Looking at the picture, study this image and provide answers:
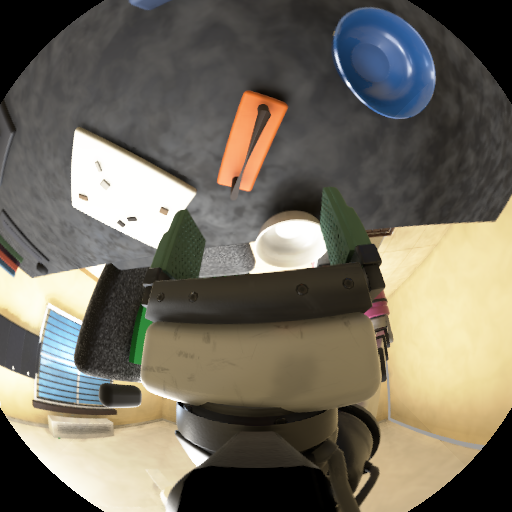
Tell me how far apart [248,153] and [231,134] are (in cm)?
4.7

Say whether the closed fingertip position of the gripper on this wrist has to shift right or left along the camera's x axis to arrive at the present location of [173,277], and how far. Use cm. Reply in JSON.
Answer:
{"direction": "left", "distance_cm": 4.9}

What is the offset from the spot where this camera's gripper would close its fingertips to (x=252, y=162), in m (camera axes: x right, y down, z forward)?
(-0.005, -0.085, 0.071)

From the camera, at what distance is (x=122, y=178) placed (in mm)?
204

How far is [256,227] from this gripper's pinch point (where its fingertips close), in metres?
0.197

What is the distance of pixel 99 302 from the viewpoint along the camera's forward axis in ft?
1.594

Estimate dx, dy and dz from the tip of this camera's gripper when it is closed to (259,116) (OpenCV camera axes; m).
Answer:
(0.003, -0.090, -0.007)

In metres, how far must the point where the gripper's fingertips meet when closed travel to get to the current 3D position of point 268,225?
0.133

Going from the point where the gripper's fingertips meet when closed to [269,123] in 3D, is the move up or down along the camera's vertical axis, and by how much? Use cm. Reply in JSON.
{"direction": "up", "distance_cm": 11.5}

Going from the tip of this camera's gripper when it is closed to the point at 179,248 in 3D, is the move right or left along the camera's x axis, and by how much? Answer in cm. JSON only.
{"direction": "left", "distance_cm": 4.9}

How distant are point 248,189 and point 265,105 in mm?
117

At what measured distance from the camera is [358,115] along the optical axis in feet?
0.488

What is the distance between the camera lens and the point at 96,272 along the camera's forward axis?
2052 millimetres

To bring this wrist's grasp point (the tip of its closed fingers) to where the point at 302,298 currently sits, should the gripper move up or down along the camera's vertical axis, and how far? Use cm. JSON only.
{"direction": "down", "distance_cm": 4.4}

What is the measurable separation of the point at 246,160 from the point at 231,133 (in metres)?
0.048

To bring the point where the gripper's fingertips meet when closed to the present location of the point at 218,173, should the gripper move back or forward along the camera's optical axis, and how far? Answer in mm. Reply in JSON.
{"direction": "forward", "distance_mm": 103}

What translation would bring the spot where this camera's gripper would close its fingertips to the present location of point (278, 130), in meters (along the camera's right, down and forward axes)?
(0.027, -0.124, 0.052)

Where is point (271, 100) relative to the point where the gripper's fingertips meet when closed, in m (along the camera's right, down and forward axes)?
(0.016, -0.131, 0.007)

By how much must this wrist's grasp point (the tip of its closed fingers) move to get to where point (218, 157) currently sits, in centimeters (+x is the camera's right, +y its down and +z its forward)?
(-5.0, -10.2, 8.3)

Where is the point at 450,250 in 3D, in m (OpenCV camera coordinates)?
(2.330, -0.066, 1.229)
